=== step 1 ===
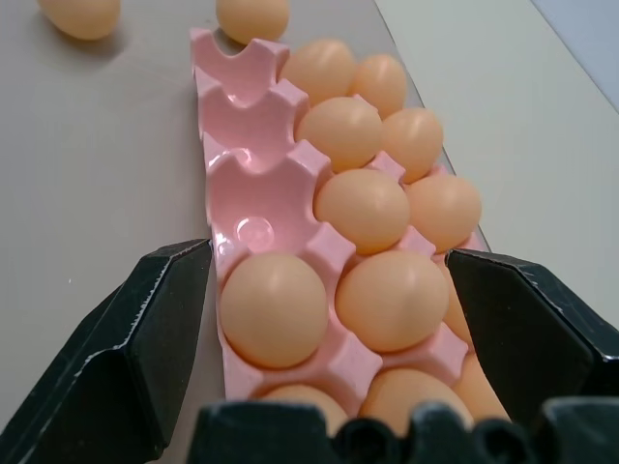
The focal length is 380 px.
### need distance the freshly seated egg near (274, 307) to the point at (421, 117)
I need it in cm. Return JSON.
{"answer_cm": 14.9}

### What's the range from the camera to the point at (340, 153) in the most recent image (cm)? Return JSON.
{"answer_cm": 18.4}

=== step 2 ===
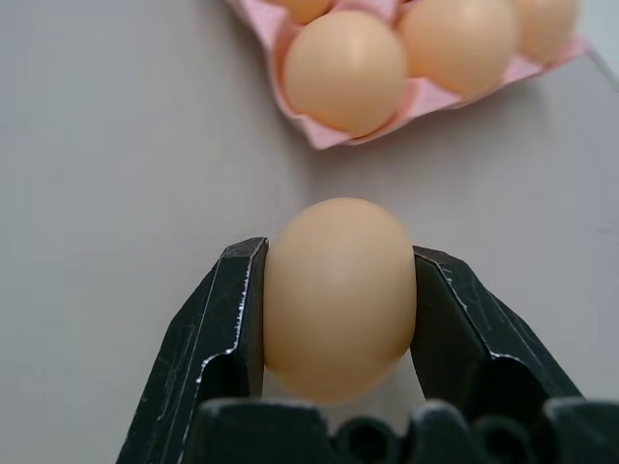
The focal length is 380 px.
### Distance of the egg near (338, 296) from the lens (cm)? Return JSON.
{"answer_cm": 7.7}

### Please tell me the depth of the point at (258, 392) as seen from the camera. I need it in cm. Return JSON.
{"answer_cm": 7.2}

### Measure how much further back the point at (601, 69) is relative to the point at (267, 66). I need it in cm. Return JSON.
{"answer_cm": 5.2}

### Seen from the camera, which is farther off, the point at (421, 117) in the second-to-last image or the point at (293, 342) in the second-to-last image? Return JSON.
{"answer": "point at (421, 117) in the second-to-last image"}

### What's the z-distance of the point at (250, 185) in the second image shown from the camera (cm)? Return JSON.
{"answer_cm": 13.2}

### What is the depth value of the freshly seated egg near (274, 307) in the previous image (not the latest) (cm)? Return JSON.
{"answer_cm": 12.2}

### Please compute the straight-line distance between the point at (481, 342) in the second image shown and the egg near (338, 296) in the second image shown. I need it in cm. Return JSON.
{"answer_cm": 2.7}

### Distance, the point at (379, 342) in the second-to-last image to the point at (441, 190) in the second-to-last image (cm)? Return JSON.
{"answer_cm": 8.8}

